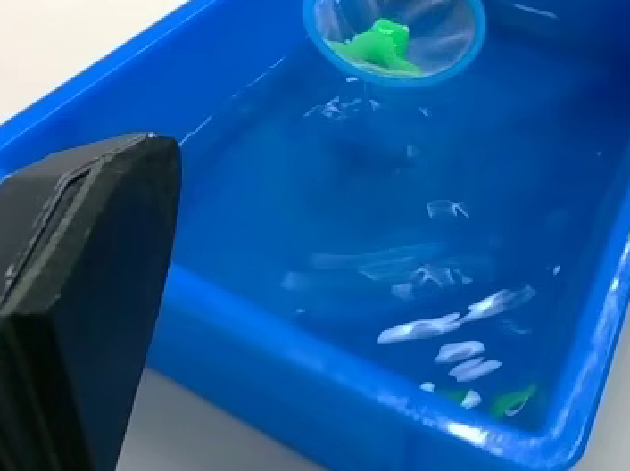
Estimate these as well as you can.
The camera is separated from pixel [523, 245] by 27.3 cm.
The estimated depth of pixel [513, 295] from the camera is 25.8 cm.
Relative to pixel [414, 448], pixel [454, 288] is further back by 8.2 cm.
Of the two, pixel [505, 375] and pixel [166, 256], the farther is pixel [505, 375].
